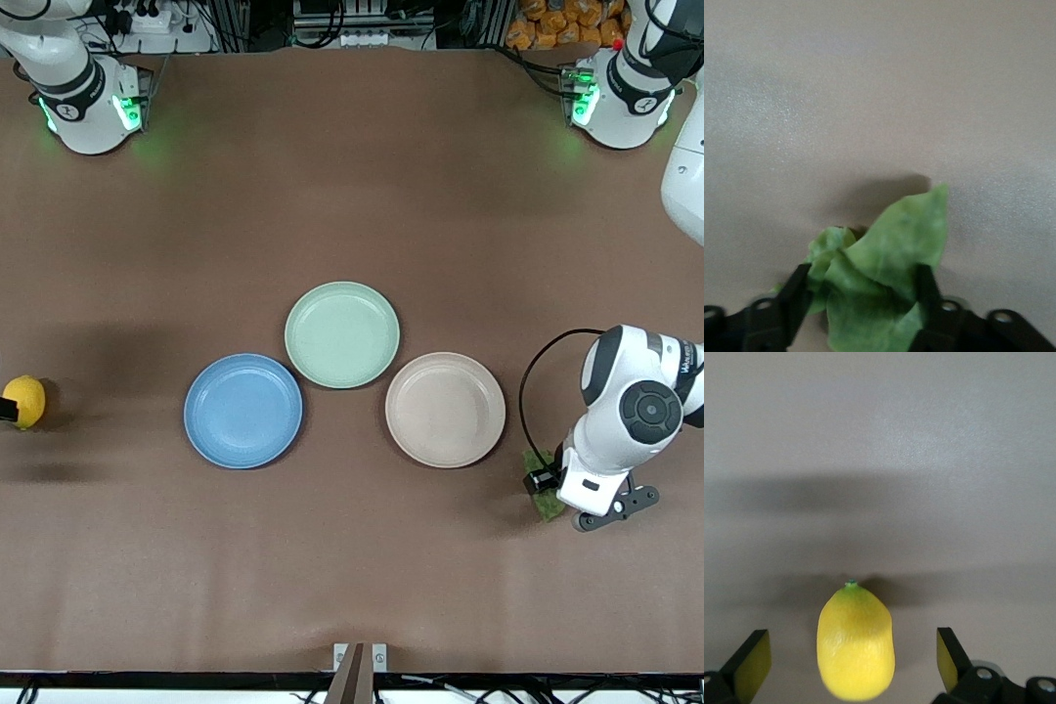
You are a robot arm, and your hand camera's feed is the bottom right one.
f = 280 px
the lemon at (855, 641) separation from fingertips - 1.4 in
